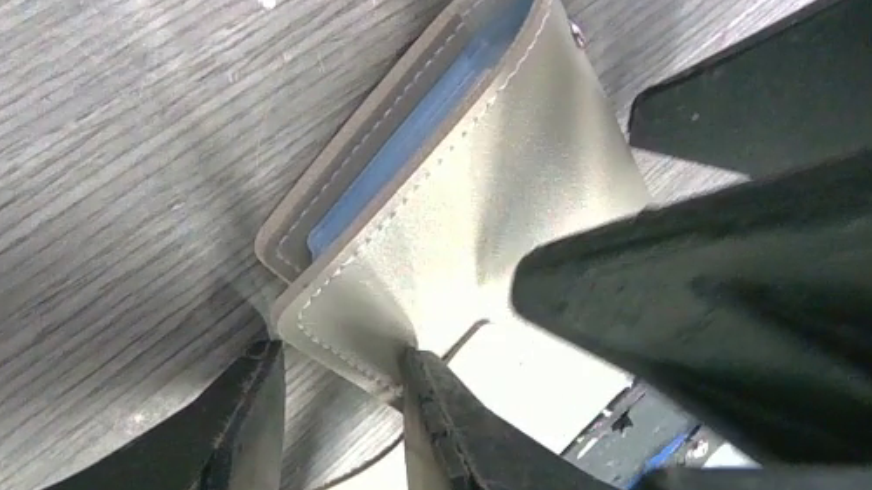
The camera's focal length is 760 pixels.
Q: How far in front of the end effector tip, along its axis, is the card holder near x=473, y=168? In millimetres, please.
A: Around 17 millimetres
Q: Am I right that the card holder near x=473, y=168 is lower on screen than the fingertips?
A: No
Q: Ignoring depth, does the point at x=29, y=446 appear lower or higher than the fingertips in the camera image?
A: Lower
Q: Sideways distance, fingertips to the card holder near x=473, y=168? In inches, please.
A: Right: 1.0 inches
